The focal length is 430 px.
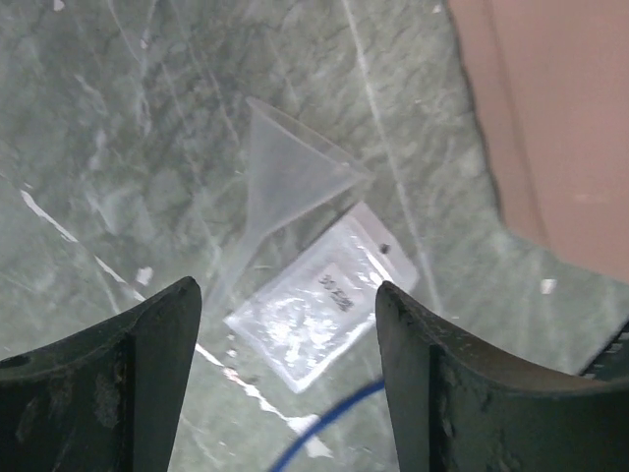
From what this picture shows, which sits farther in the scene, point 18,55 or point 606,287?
point 606,287

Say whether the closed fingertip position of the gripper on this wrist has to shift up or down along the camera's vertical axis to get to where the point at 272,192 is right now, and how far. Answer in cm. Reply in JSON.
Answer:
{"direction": "up", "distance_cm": 4.0}

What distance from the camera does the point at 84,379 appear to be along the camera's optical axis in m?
0.070

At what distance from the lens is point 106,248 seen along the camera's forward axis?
19.5cm

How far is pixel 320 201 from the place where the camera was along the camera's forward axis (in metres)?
0.221

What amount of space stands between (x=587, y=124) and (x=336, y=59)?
115mm

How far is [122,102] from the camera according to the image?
187mm

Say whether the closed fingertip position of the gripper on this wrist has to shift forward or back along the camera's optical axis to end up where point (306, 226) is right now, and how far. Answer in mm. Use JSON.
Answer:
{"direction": "forward", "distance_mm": 72}

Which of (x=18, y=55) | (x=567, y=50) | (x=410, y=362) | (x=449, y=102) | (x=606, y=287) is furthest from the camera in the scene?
(x=606, y=287)

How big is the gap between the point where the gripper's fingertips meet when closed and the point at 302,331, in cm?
8.5

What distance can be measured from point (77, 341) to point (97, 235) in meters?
0.117

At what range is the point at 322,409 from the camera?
0.242 metres

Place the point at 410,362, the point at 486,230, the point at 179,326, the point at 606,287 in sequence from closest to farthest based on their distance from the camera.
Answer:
the point at 410,362 < the point at 179,326 < the point at 486,230 < the point at 606,287

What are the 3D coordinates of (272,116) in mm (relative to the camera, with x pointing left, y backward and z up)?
(20, -207, 58)

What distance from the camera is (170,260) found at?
204 millimetres

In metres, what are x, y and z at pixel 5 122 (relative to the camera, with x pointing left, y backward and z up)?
(0.131, -0.175, 0.048)

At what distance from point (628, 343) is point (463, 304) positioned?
0.146m

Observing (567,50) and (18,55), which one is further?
(18,55)

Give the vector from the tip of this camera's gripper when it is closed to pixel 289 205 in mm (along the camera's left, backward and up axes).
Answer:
(3, -68, 34)

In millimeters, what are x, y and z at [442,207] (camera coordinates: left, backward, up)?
(-73, -243, 16)

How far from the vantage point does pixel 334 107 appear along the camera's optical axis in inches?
8.48

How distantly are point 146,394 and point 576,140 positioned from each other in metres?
0.168

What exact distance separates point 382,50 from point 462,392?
0.192 m

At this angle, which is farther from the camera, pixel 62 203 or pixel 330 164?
pixel 330 164

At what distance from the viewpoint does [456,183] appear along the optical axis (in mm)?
243

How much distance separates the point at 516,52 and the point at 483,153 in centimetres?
7.7

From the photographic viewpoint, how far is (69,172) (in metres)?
0.185
